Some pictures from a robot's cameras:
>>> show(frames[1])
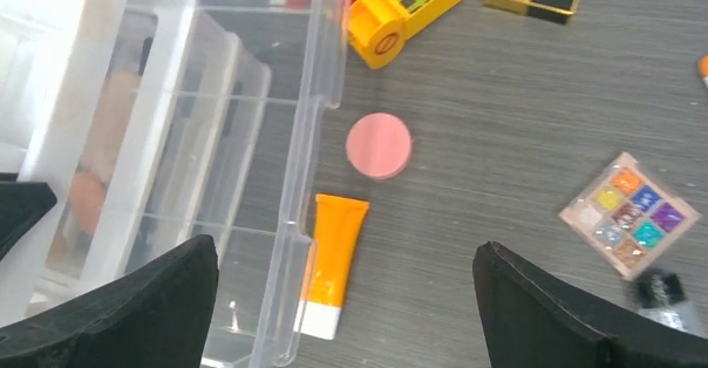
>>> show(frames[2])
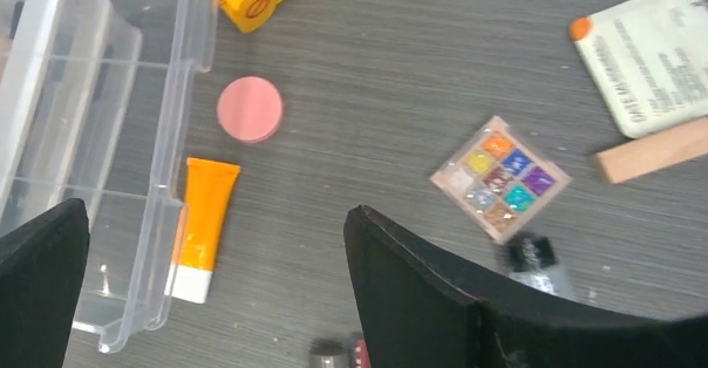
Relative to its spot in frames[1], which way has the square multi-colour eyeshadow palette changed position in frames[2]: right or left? left
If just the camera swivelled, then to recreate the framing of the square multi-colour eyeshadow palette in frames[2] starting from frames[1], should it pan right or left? right
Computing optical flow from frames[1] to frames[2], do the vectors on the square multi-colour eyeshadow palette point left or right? left
